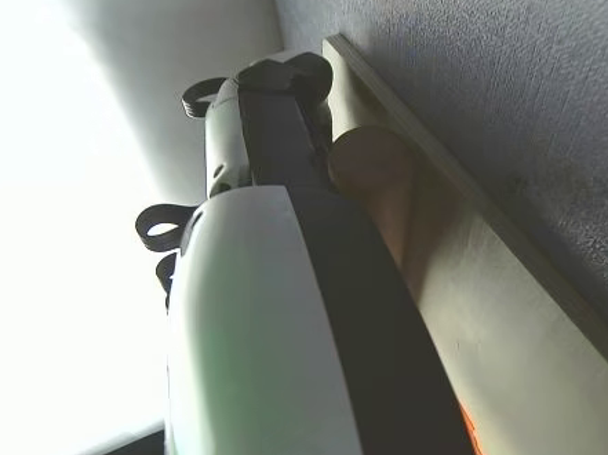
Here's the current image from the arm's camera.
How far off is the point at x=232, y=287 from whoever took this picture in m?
0.066 m
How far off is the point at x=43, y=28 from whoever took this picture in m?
0.243 m
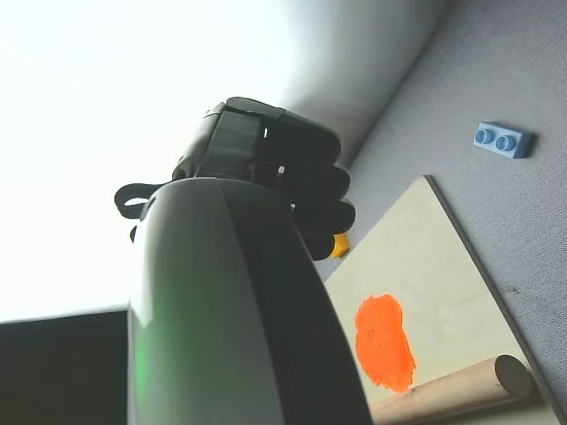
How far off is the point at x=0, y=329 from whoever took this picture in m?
0.514 m
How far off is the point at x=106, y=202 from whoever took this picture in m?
0.369 m
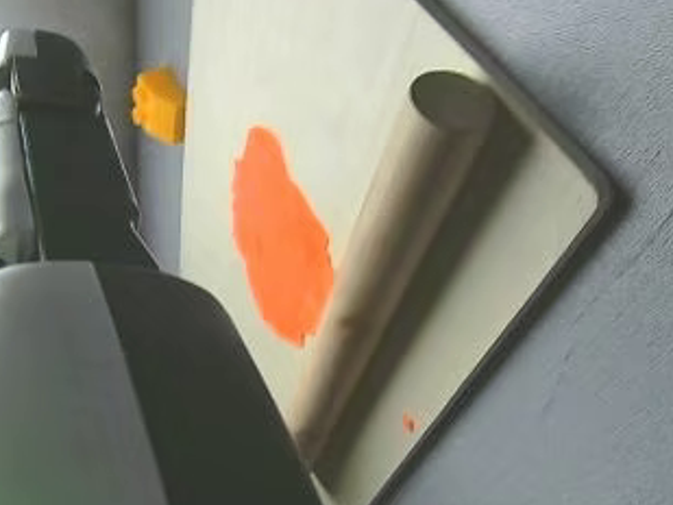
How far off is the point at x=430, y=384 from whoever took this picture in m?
0.285 m
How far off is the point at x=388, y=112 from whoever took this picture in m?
0.262 m
